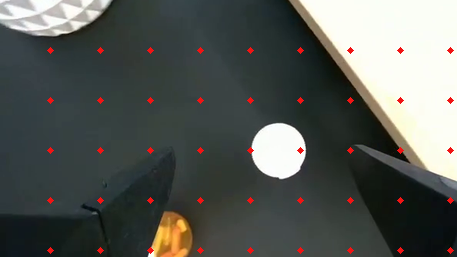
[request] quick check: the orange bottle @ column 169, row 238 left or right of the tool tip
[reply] That's left.
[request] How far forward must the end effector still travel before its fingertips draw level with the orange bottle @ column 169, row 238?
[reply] 3.6 centimetres ahead.
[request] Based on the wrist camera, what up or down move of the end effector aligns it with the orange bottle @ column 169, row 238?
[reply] Estimate: 8.2 centimetres down.
